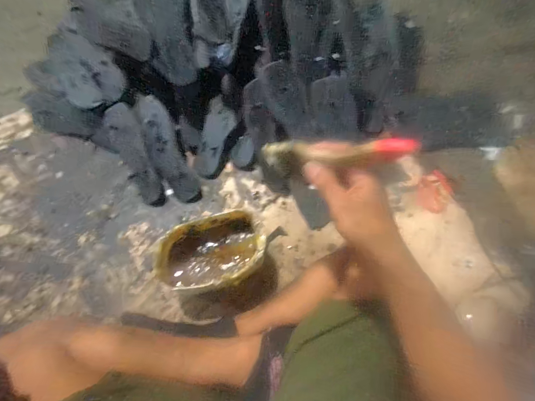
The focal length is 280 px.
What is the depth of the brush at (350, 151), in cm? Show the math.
Opposite edges: (262, 154), (419, 149)
True size across the line of sight ≈ 17.5 cm
Apparent size = √((419 − 262)² + (154 − 149)²) = 157 px
Depth = focal length × true size ÷ apparent size = 280 × 17.5 ÷ 157 = 31.2 cm
